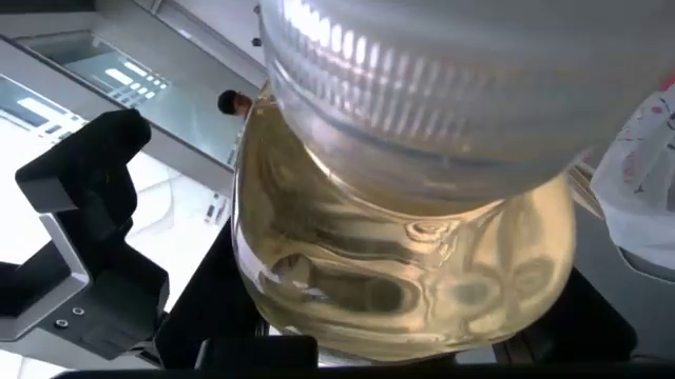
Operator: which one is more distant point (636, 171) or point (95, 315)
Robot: point (636, 171)
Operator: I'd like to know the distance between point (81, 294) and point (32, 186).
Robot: 108 mm
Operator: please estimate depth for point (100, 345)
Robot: 282 mm
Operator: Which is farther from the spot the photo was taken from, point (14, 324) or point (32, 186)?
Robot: point (14, 324)
